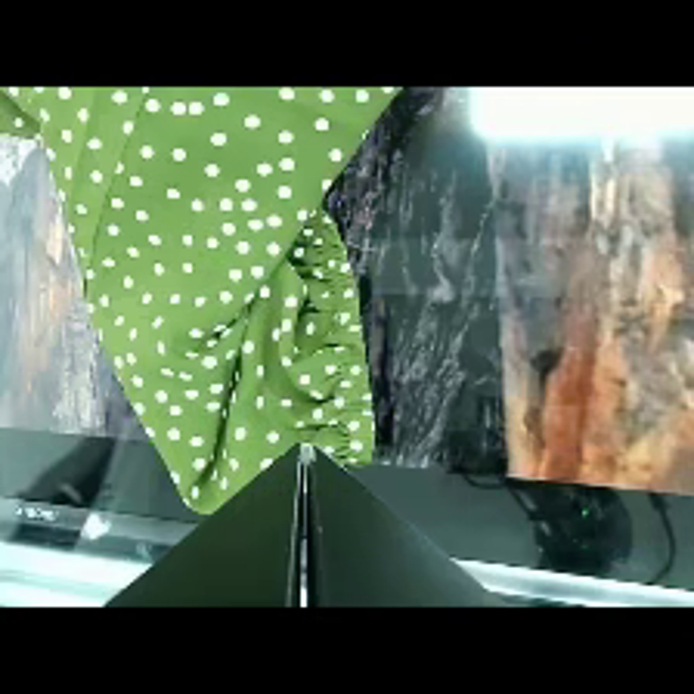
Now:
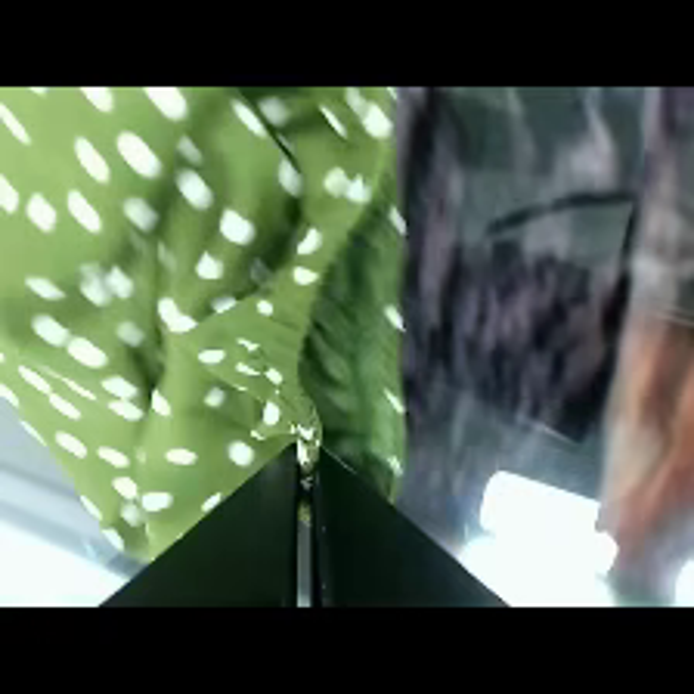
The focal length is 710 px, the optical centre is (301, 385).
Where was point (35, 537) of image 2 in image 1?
[104, 560]
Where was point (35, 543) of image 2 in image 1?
[104, 566]
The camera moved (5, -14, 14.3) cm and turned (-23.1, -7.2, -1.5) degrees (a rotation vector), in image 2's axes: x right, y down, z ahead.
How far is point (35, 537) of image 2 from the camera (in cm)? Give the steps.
Same point in image 1: (104, 560)
Lens distortion: small
Corrected for the turn = (104, 560) rotated by (23.1, 7.2, 1.5) degrees = (200, 264)
Parallax in y = 264 - 537 = -273 px
Pixels from centre = 264 - 385 = -121 px
Depth = (focal length * move down - pixels from centre * move ahead) / parallax = (710 * (-14) - (-121) * 14.3) / (-273) = (-9940 - (-1730.3)) / (-273) = -8209.7 / (-273) = 30.1 cm
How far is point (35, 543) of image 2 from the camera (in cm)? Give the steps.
Same point in image 1: (104, 566)
Lens distortion: small
Corrected for the turn = (104, 566) rotated by (23.1, 7.2, 1.5) degrees = (200, 270)
Parallax in y = 270 - 543 = -273 px
Pixels from centre = 270 - 385 = -115 px
Depth = (focal length * move down - pixels from centre * move ahead) / parallax = (710 * (-14) - (-115) * 14.3) / (-273) = (-9940 - (-1644.5)) / (-273) = -8295.5 / (-273) = 30.4 cm
